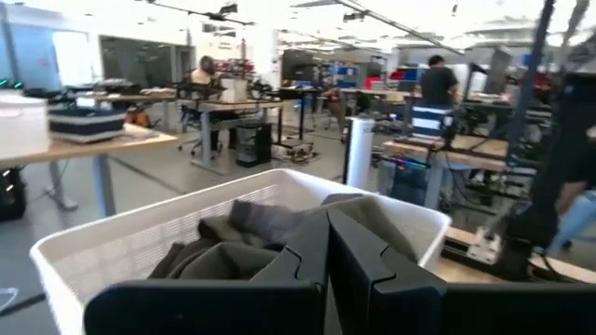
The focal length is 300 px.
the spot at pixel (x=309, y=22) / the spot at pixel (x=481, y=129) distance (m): 3.58
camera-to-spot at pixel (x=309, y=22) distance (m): 5.23
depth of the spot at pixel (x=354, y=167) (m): 1.94
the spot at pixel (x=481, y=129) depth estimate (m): 2.86
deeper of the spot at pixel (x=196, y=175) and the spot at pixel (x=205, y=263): spot at pixel (x=196, y=175)
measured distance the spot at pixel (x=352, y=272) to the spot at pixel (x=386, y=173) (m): 2.82
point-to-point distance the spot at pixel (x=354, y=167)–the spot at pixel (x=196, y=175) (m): 2.18
